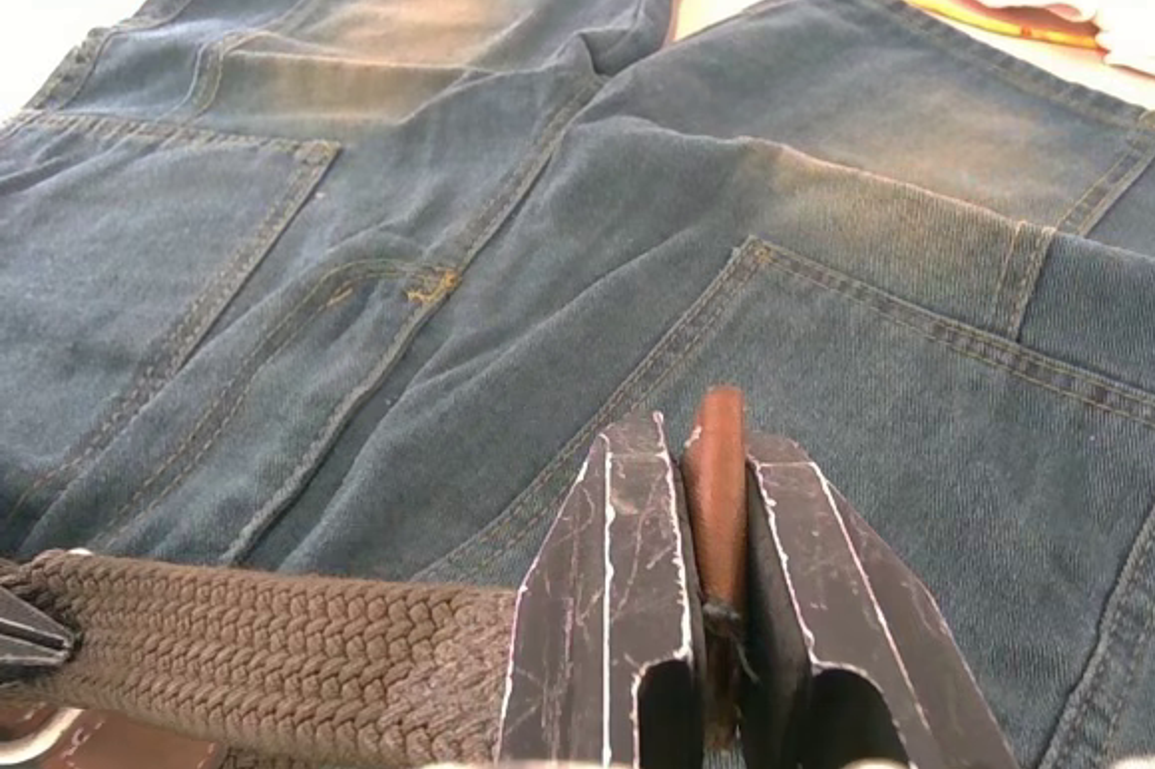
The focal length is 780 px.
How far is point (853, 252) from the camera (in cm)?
26.4
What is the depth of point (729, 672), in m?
0.071
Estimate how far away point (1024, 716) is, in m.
0.173
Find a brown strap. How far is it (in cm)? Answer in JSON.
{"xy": [343, 672], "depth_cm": 12.5}
